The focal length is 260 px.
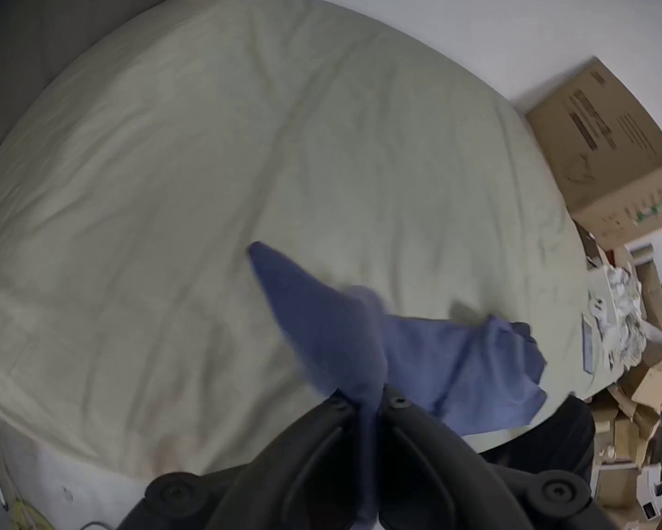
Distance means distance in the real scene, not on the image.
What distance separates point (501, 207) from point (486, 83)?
79.8cm

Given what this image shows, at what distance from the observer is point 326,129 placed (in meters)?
0.354

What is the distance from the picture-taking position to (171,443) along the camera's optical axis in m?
0.174

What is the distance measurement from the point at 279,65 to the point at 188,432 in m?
0.534

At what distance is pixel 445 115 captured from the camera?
0.504m

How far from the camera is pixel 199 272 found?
23.7 cm

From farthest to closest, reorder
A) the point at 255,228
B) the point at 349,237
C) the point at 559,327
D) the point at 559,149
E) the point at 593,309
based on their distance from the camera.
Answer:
the point at 559,149 > the point at 593,309 > the point at 559,327 > the point at 349,237 > the point at 255,228

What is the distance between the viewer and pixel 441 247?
34.8cm

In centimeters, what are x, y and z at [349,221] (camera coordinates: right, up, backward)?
(2.1, 5.2, -31.0)

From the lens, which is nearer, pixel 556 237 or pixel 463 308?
pixel 463 308

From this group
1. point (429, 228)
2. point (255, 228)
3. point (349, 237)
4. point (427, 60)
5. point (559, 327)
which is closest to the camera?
point (255, 228)

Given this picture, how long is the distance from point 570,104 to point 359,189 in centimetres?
112.8

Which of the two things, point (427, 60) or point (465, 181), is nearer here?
point (465, 181)

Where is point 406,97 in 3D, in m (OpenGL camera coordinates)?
(0.146, 0.353, -0.470)

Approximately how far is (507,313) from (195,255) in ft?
1.444

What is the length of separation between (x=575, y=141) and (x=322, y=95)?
98.2 centimetres

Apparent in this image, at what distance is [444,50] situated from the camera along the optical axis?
0.731m

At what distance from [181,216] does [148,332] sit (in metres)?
0.119

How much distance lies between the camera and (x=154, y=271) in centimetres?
22.3

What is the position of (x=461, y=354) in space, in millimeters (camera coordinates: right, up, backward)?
(154, -108, -278)

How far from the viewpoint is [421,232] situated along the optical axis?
13.55 inches

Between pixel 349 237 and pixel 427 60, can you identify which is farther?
pixel 427 60

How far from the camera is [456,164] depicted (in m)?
0.439
